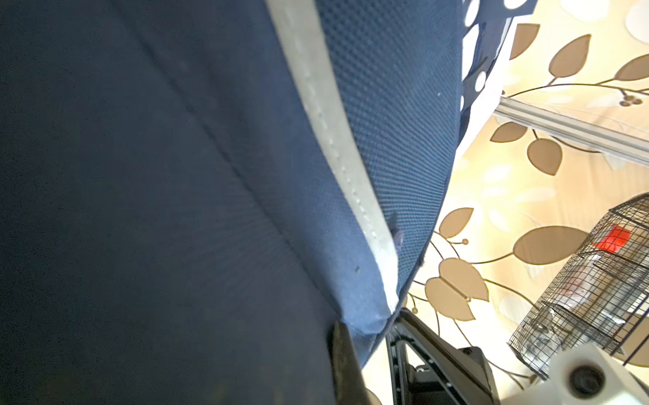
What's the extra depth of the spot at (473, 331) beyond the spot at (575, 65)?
129 mm

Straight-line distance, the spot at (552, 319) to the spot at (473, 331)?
195 mm

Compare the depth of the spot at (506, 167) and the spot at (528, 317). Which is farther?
the spot at (506, 167)

